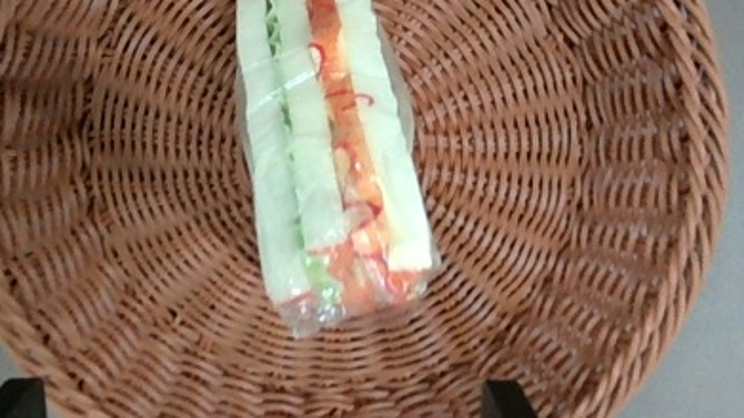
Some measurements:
**Question:** Along the viewing direction, how far away is the basket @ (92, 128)? A rough figure will do. Tell me briefly.
**Answer:** Roughly 32 centimeters from the viewpoint.

**Question:** Along the viewing direction, how far away is the sandwich? A rough figure will do. Tell me briefly.
**Answer:** Roughly 23 centimeters from the viewpoint.

**Question:** Looking at the image, does the basket sit to the right of the end effector?
**Answer:** No.

**Question:** The sandwich left of the gripper?
**Answer:** No.

**Question:** Along the gripper's own up/down axis, how far is the sandwich from the gripper's pointing line? A rough figure will do. Answer in a sentence.
**Answer:** You need 5 centimeters up.

